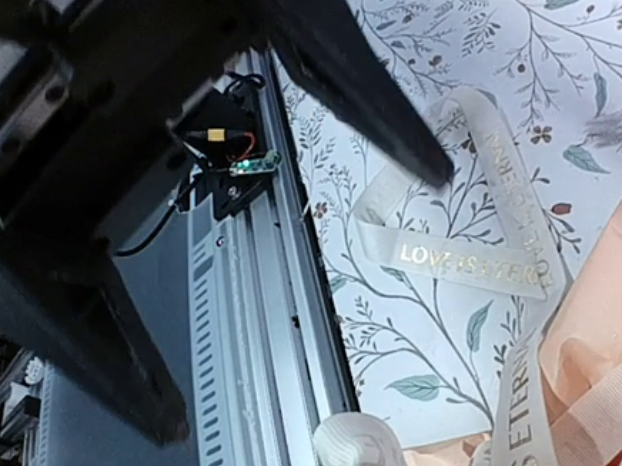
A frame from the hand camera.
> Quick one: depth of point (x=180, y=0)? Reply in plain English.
Looking through the camera, point (x=180, y=0) is about 11.2 cm away.
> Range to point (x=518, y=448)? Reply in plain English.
The estimated depth of point (x=518, y=448) from the camera is 13.7 cm.
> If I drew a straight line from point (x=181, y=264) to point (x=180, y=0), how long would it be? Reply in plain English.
A string stretched from point (x=181, y=264) to point (x=180, y=0) would measure 38.5 cm.
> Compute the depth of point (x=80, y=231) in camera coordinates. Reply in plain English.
The depth of point (x=80, y=231) is 14.9 cm.
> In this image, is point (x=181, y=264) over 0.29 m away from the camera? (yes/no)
yes
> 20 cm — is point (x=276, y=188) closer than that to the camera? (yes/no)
no
